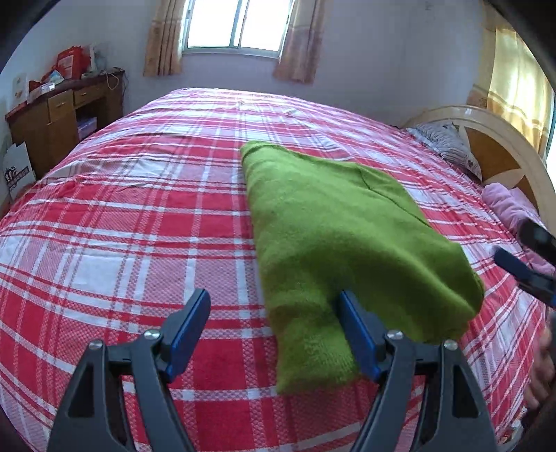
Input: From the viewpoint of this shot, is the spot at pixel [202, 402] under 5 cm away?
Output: Nope
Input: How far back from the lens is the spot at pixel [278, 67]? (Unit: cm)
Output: 154.3 cm
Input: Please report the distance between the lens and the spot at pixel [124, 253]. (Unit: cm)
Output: 14.3 cm
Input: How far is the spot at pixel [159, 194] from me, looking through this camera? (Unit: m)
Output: 0.203 m
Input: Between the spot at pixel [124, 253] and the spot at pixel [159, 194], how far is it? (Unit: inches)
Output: 3.3 in
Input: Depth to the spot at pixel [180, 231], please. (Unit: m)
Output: 0.172 m
